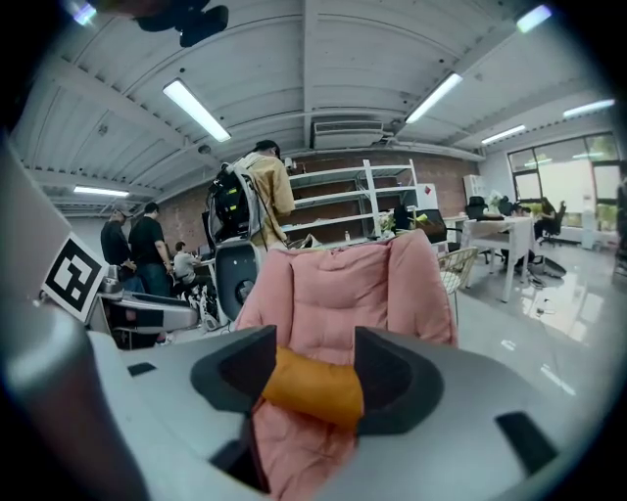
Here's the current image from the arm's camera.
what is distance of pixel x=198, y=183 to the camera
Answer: 253.5 centimeters
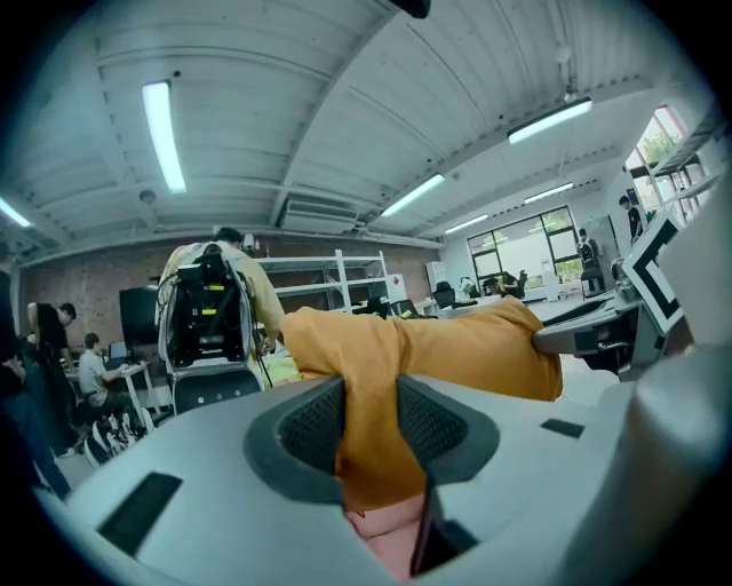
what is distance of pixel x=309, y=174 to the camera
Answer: 200.5 centimeters
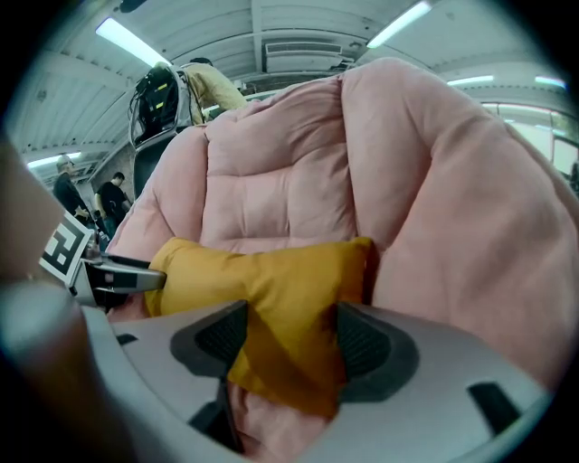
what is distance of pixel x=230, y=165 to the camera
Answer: 28.2 centimeters
